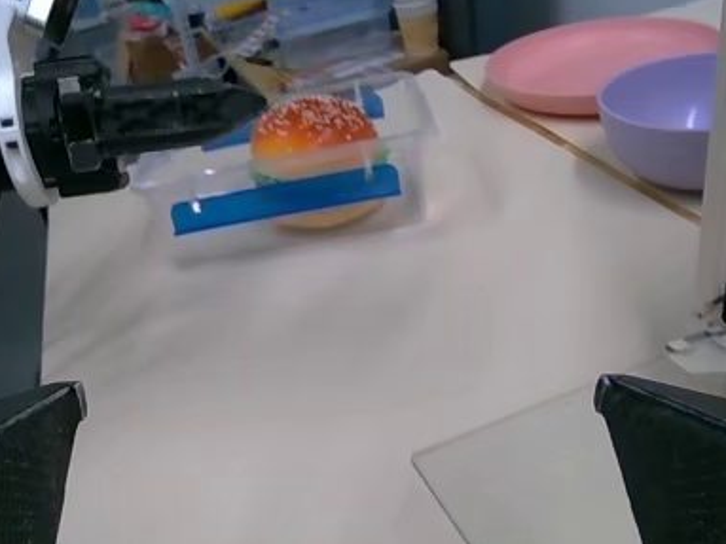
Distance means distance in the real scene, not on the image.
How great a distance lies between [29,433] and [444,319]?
336mm

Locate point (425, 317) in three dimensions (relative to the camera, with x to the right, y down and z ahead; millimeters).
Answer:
(33, 25, 410)

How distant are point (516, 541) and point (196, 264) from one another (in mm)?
306

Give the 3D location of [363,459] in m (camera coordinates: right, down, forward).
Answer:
(0.000, 0.082, 0.324)

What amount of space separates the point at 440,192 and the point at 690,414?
459 millimetres

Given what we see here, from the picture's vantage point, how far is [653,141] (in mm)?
451

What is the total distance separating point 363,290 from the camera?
17.50 inches

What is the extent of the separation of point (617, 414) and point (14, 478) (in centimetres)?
7.3

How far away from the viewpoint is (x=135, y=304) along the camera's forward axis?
0.472m

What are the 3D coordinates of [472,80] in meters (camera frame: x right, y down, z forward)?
(0.099, -0.175, 0.715)

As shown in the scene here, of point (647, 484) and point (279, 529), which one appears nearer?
point (647, 484)

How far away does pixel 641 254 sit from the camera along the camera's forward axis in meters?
0.424

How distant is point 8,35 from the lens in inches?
12.69

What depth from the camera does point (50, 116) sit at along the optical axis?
0.325m

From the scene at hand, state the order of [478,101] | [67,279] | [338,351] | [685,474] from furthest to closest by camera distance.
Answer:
[478,101] > [67,279] > [338,351] > [685,474]

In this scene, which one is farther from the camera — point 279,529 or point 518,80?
point 518,80

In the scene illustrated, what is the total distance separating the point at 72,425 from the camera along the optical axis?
0.091 m

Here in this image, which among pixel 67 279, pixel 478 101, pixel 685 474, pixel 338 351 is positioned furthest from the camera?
pixel 478 101

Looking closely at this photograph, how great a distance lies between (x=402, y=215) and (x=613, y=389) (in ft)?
1.336

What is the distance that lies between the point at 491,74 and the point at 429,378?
38.1 cm

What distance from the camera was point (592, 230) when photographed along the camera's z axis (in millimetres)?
457

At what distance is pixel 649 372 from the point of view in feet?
1.113

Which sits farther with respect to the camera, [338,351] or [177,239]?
[177,239]
